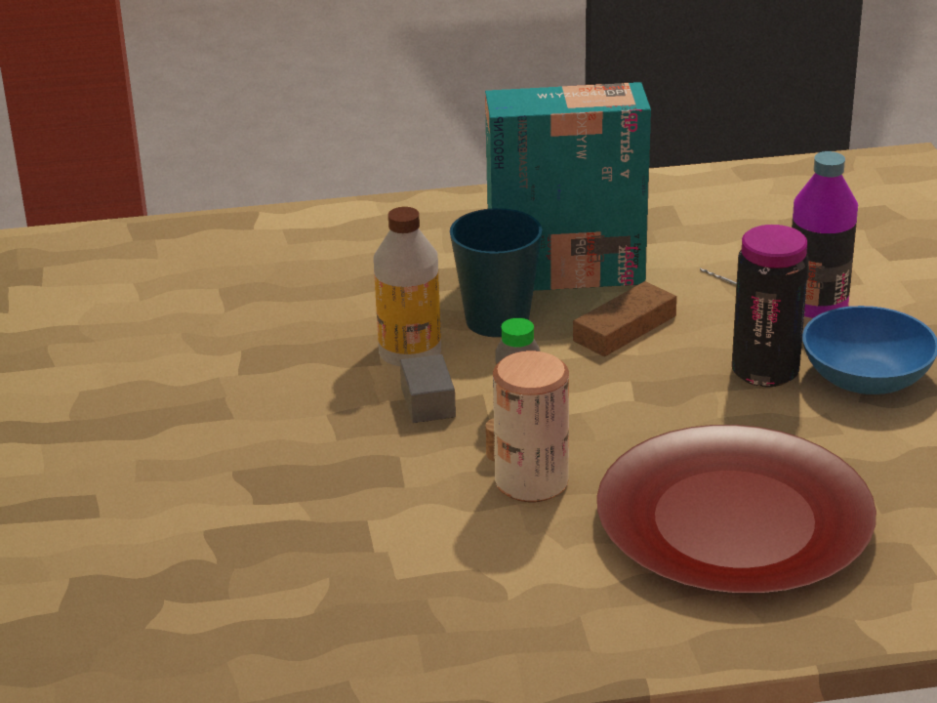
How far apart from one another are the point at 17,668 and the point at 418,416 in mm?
457

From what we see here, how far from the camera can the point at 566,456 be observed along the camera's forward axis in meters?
1.69

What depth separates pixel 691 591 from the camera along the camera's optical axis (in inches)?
62.56

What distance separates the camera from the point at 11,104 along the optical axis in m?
3.21

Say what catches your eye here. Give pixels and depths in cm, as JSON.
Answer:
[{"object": "box", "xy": [575, 178], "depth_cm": 193.5}, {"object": "block", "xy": [427, 389], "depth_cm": 179.3}]

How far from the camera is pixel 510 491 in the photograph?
5.554 ft

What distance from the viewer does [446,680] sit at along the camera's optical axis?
1.50 metres

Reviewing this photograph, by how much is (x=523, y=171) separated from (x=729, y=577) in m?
0.53

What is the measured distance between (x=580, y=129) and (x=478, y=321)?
0.22 metres

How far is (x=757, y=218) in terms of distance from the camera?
2124 millimetres

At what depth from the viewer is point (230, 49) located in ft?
15.13

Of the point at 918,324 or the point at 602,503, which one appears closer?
the point at 602,503

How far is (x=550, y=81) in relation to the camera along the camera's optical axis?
4412mm

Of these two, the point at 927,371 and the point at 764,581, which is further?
the point at 927,371

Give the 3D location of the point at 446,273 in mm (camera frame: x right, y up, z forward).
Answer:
(-23, 83, 2038)

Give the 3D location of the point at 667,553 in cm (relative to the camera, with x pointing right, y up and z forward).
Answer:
(16.8, -17.0, 161.8)

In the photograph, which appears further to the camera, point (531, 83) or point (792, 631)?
point (531, 83)

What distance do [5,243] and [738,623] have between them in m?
0.98
